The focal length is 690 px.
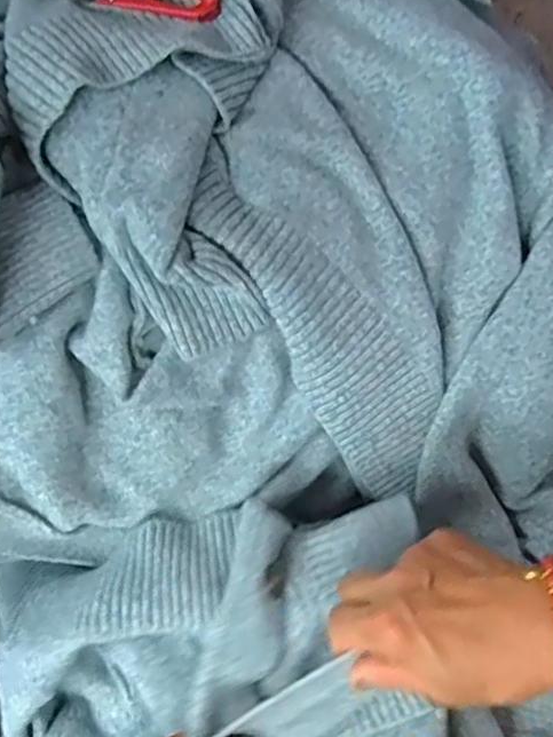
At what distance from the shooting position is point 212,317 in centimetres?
40.3

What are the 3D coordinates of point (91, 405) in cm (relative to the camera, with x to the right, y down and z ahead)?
(-11.5, 2.3, 42.4)

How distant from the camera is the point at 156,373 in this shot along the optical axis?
1.327 feet

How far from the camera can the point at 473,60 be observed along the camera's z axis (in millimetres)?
431

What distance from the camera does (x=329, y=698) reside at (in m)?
0.401

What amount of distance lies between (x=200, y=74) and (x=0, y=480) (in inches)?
10.60

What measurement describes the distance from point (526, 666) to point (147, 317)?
0.861ft

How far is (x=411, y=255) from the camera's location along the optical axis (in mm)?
432

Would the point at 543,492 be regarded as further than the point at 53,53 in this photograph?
Yes

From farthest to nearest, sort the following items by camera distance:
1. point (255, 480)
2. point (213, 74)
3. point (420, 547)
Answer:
point (255, 480), point (213, 74), point (420, 547)

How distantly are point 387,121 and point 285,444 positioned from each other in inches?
8.64

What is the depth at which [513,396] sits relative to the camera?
461mm

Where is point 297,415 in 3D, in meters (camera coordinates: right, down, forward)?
(0.013, 0.031, 0.453)

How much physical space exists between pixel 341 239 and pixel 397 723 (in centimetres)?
28.5

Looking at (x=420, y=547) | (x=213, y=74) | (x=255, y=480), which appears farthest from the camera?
(x=255, y=480)

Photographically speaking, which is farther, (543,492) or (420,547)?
(543,492)

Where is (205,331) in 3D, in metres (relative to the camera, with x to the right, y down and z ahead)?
(-0.042, -0.022, 0.402)

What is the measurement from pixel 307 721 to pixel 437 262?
11.46 inches

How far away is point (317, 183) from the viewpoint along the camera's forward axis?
0.422m

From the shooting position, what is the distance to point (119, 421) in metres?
0.428

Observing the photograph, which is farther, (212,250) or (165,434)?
(165,434)

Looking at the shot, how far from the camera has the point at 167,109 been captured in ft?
1.285

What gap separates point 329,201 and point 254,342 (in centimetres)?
9.7
